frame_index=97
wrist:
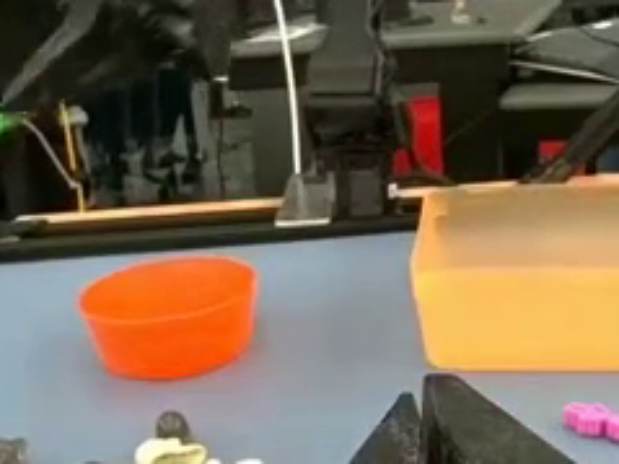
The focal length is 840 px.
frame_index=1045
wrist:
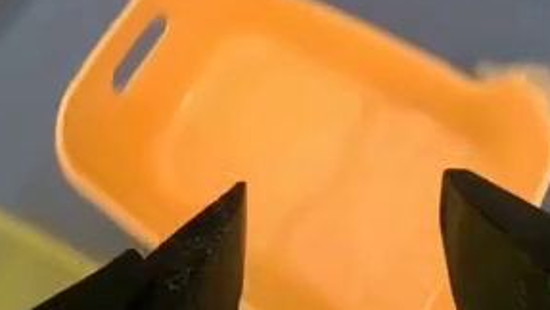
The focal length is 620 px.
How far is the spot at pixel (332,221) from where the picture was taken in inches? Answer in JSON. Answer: {"estimate_in": 9.7}
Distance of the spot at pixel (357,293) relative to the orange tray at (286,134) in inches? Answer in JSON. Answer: {"estimate_in": 2.7}
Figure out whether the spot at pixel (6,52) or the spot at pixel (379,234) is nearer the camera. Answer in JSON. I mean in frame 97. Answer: {"estimate": "spot at pixel (6,52)"}
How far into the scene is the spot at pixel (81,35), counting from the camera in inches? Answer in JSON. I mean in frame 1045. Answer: {"estimate_in": 11.8}
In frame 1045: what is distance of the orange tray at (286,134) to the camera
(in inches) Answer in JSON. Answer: {"estimate_in": 10.2}
